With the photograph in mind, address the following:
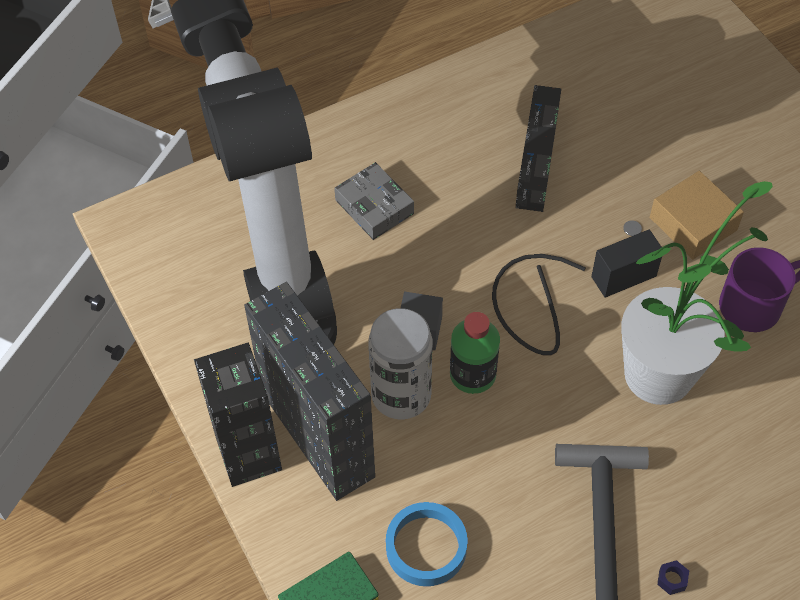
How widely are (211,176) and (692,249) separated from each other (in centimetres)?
66.6

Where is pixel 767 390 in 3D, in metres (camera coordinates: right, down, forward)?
(0.462, 0.114, 1.685)

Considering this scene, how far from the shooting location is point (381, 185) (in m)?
1.824

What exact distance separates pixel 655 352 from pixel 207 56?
62.9 cm

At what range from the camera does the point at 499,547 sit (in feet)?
5.175

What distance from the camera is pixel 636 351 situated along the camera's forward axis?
62.60 inches

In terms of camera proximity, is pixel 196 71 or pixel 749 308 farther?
pixel 196 71

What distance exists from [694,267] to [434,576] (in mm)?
457

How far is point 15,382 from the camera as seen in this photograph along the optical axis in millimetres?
2043

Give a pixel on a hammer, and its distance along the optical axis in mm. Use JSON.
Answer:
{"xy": [603, 501], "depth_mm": 1580}

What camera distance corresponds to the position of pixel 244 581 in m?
2.300

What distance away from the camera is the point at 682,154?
188.6cm

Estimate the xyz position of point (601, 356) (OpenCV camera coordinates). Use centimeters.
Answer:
(25.7, 7.2, 171.4)

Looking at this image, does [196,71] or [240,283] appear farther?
[196,71]

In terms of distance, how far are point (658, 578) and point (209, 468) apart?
55.0cm

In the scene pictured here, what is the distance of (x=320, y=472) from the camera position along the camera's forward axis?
1608 mm

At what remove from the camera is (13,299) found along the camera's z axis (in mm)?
2228

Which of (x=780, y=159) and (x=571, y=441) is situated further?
(x=780, y=159)
